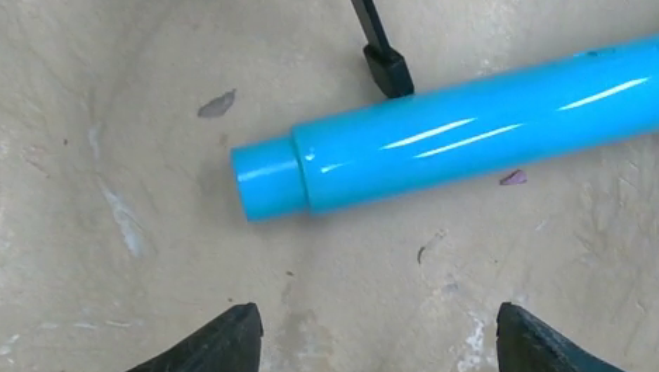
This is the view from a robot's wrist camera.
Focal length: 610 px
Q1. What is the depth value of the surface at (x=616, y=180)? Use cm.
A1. 23.9 cm

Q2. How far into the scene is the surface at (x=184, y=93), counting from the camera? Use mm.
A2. 213 mm

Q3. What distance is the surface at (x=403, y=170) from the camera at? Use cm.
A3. 19.3 cm

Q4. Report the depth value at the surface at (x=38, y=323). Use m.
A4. 0.207 m

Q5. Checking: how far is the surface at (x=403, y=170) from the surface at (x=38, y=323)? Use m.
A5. 0.131 m

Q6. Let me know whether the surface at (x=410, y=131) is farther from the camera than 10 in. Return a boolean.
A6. False

